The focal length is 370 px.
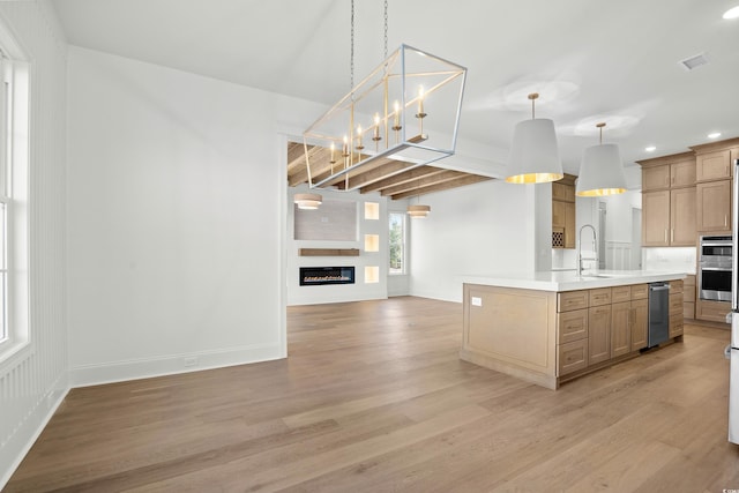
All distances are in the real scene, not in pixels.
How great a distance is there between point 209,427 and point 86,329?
1.66 meters

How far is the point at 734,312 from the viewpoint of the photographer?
227cm

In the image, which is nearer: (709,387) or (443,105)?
(709,387)

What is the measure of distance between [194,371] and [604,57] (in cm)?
479

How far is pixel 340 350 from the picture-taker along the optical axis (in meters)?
4.47

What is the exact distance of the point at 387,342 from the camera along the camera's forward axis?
4.86 meters

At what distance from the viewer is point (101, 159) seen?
130 inches

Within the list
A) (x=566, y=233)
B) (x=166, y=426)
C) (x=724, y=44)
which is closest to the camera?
(x=166, y=426)

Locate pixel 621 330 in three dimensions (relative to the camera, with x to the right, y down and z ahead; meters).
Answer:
(2.68, 0.89, 3.92)

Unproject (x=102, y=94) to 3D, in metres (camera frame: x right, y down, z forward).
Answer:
(-2.40, -1.37, 3.31)

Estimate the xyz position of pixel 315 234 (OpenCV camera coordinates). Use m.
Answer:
(-1.26, -0.27, 8.64)

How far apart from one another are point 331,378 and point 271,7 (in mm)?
3104

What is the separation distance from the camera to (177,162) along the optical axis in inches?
142

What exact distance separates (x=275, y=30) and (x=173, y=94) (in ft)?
4.42

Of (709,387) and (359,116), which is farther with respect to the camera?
(359,116)

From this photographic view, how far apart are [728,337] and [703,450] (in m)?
4.18

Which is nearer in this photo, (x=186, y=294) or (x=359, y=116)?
(x=186, y=294)

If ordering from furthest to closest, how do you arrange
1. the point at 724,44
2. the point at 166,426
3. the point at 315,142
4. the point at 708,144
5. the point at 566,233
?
the point at 566,233 → the point at 708,144 → the point at 315,142 → the point at 724,44 → the point at 166,426

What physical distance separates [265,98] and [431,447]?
3.70 m

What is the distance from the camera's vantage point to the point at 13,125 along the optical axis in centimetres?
227

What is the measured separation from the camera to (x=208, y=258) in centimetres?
376

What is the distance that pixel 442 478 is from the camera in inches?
76.0

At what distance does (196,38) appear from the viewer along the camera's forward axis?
3.10 meters
